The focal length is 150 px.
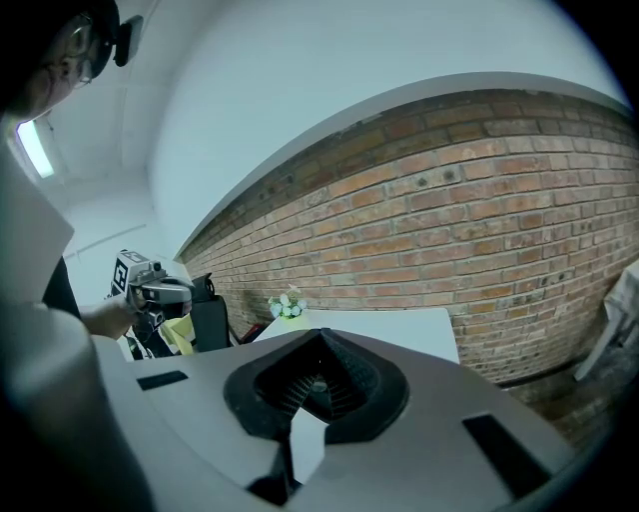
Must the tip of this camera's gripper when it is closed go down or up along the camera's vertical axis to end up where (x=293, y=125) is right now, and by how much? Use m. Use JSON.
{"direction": "up", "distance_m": 0.429}

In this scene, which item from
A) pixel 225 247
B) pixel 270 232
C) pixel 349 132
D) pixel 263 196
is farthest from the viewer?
pixel 225 247

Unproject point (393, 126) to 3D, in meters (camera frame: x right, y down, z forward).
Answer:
(0.224, -0.393, 0.351)

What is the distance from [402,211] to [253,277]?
0.942 meters

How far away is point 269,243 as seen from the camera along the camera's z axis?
776mm

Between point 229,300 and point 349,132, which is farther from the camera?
point 229,300

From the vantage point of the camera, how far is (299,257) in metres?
0.709

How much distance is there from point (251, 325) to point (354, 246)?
132.5 cm

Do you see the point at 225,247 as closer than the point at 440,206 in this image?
No

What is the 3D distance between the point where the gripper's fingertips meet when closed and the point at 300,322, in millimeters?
581

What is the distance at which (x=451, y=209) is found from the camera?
0.363 m

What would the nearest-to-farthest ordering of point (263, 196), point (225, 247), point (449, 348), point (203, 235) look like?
1. point (449, 348)
2. point (263, 196)
3. point (225, 247)
4. point (203, 235)

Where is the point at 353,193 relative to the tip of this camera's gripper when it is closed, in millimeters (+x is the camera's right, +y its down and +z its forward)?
(122, -267, 385)

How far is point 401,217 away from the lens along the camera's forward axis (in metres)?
0.447

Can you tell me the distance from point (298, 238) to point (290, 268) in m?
0.180

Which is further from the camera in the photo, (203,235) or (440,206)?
(203,235)

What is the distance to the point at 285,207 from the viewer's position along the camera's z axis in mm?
645

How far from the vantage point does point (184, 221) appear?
0.968 meters

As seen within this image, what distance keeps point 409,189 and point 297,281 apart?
637 millimetres

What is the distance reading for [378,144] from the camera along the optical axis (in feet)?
1.291

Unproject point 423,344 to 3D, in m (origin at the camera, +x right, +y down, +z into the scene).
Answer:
(0.319, 0.274, 0.374)

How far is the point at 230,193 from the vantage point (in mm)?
604

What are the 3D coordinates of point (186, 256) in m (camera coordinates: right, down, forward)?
(-1.899, 0.010, 1.734)

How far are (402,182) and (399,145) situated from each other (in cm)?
11.5

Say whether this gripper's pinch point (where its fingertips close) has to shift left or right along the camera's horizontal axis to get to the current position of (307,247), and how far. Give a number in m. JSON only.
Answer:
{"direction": "left", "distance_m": 0.052}

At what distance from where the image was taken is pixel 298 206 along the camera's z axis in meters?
0.612

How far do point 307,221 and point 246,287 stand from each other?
78.4cm
